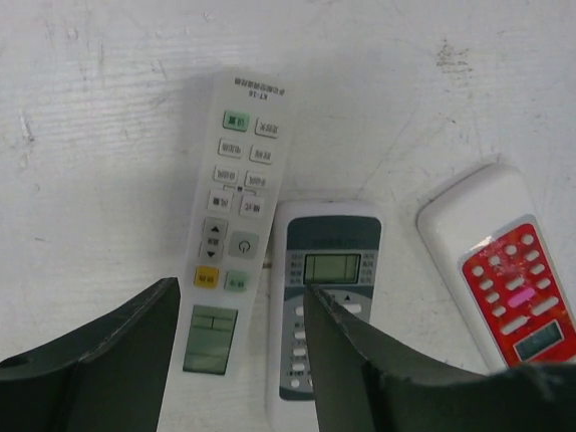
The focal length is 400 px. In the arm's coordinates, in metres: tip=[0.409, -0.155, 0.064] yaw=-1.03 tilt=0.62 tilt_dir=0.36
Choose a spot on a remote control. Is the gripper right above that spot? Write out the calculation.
Remote control: at (481, 231)
Where the gripper would land: (233, 264)
Error right in the image ≈ 0.121 m
Error up in the image ≈ 0.013 m
Image right, in the arm's axes = (cos(yaw), sin(yaw)) = (cos(-1.03), sin(-1.03)) = (0.515, -0.857)
Image up, in the arm's axes = (-sin(yaw), cos(yaw)) = (0.857, 0.515)
Move = error right × image right + error up × image up = 0.121 × (0.515, -0.857) + 0.013 × (0.857, 0.515) = (0.073, -0.097) m
Target = tip + move = (0.409, -0.155) + (0.073, -0.097) = (0.482, -0.252) m
Distance to move = √(0.073² + (-0.097)²) = 0.121 m
Lined up (within 0.02 m)? 0.121 ≥ 0.02, so no
